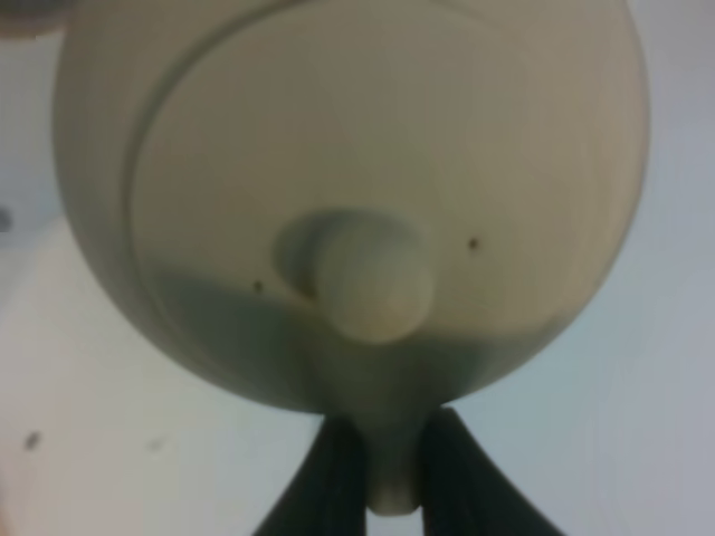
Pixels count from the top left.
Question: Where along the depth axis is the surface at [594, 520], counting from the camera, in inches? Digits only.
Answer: 21.3

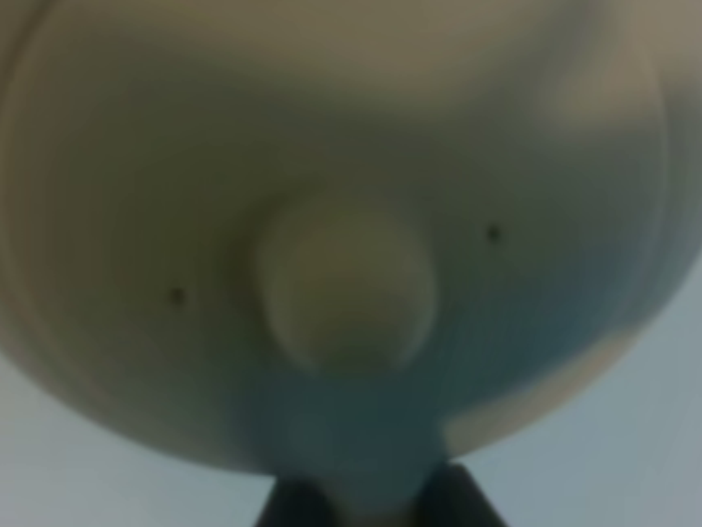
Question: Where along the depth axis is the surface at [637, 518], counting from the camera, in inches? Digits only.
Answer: 11.9

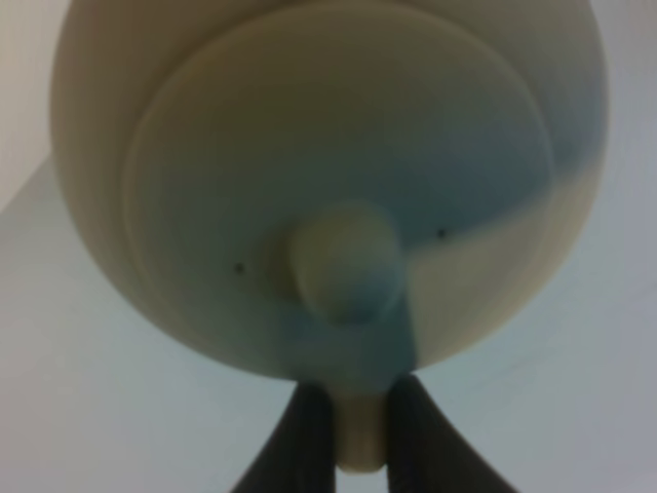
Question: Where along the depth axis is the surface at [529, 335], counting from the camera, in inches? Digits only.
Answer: 15.2

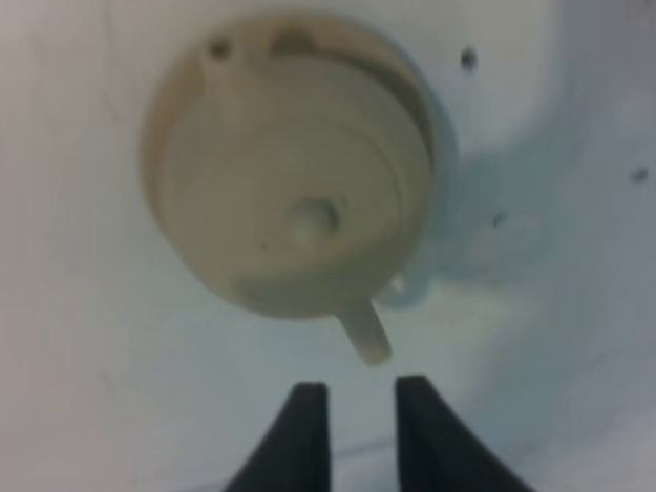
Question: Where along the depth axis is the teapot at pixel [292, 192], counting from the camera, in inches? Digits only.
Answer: 7.2

